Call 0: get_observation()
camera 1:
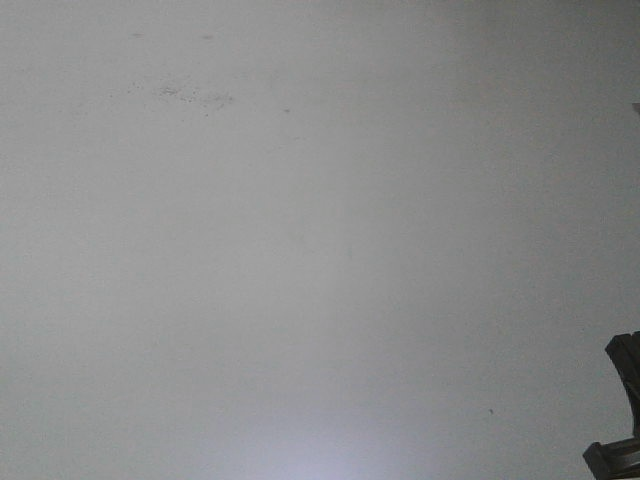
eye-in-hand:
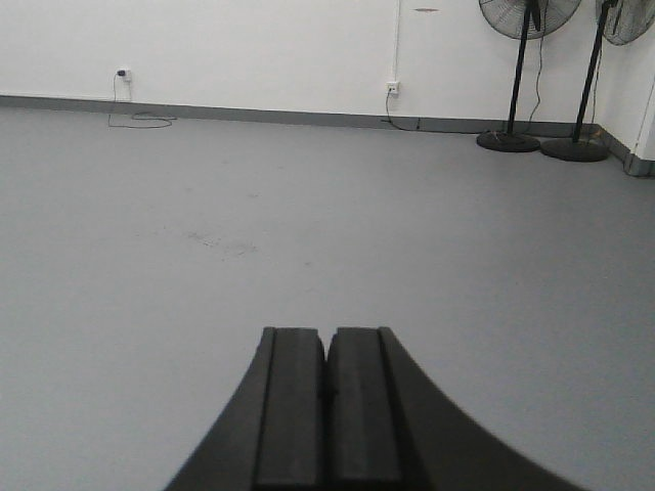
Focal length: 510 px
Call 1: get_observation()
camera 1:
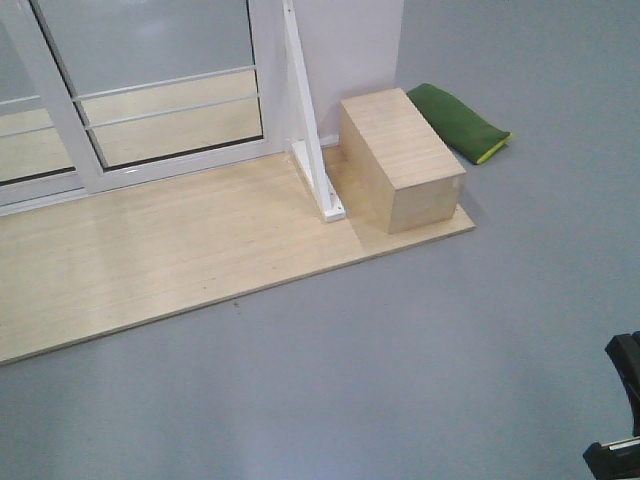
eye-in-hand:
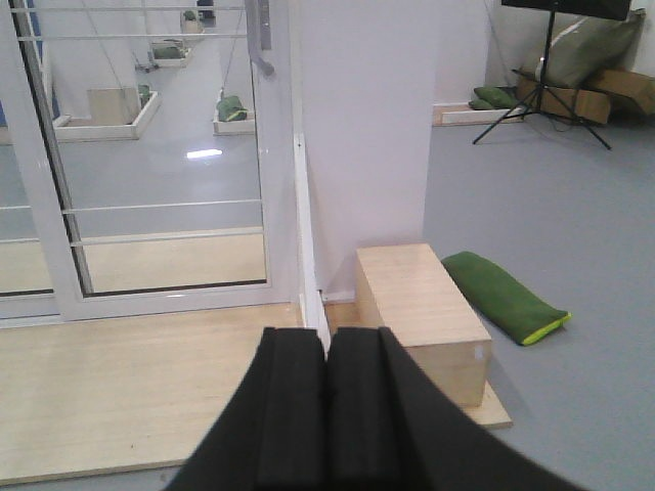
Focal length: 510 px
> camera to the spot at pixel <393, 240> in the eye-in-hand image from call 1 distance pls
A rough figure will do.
1.7 metres
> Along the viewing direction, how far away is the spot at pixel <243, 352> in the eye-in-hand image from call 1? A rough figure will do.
1.5 metres
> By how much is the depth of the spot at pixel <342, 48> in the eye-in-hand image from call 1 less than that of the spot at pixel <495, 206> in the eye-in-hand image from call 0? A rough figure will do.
1.1 metres
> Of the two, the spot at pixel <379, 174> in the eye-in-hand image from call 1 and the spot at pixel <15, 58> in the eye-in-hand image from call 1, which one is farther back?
The spot at pixel <379, 174> in the eye-in-hand image from call 1
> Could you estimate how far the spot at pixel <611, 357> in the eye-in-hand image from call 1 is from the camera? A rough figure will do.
1.5 metres
